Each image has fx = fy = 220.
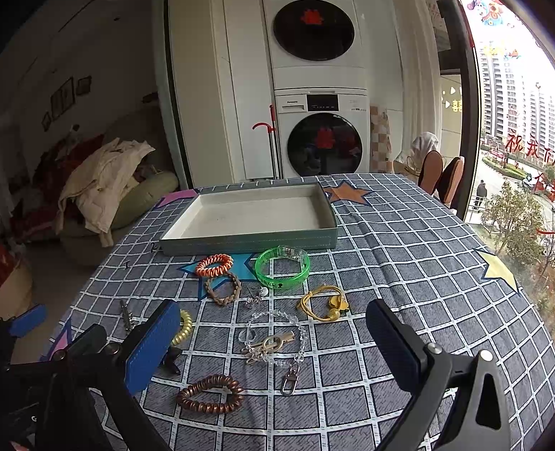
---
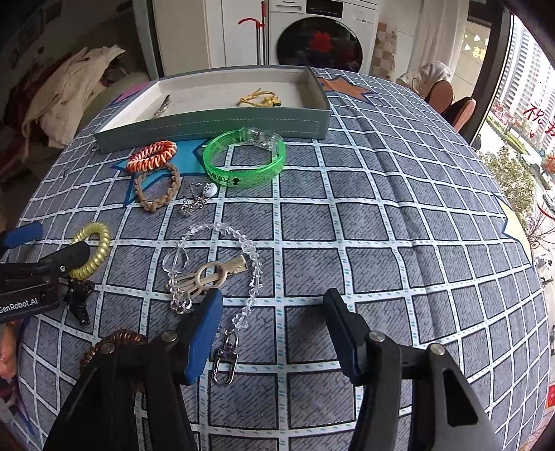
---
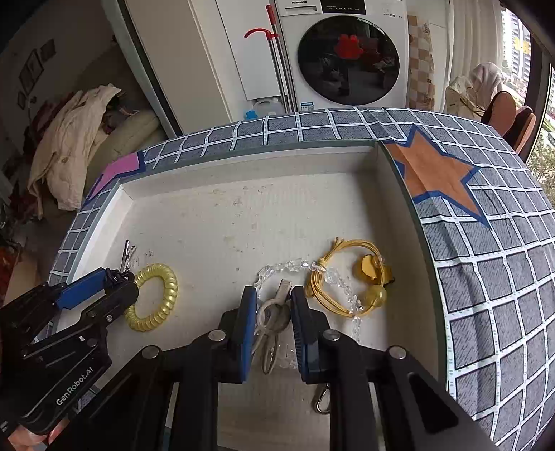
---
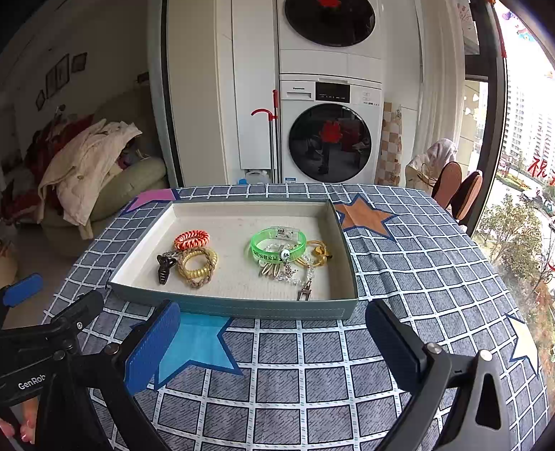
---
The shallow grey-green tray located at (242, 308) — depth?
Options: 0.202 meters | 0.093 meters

0.202 meters

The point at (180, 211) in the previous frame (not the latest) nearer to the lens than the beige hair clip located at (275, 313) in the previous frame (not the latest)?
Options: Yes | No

No

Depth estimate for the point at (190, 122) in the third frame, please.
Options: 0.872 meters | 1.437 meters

0.872 meters

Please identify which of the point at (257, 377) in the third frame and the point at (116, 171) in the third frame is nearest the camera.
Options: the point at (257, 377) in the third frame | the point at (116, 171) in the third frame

the point at (257, 377) in the third frame

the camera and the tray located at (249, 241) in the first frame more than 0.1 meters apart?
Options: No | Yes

Yes

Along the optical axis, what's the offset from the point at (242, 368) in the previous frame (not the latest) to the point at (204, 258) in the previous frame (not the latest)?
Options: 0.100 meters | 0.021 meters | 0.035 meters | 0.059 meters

0.100 meters

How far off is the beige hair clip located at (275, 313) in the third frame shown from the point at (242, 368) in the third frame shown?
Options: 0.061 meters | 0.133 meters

0.061 meters

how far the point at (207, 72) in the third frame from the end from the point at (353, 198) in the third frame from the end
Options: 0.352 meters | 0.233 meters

0.352 meters

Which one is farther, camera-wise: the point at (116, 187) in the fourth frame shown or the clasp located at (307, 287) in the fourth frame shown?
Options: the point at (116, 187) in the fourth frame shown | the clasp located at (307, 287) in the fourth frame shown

the point at (116, 187) in the fourth frame shown

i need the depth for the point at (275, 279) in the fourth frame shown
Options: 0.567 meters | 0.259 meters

0.259 meters

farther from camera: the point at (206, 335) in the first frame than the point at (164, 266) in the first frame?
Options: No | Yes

No

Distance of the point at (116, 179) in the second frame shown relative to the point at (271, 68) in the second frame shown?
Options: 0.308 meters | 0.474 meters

0.308 meters

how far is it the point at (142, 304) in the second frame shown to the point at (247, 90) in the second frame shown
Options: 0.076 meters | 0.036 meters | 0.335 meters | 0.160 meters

0.335 meters

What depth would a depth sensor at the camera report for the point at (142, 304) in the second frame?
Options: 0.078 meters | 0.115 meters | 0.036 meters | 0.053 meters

0.115 meters

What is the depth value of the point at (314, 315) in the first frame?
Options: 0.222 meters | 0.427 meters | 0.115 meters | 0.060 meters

0.222 meters

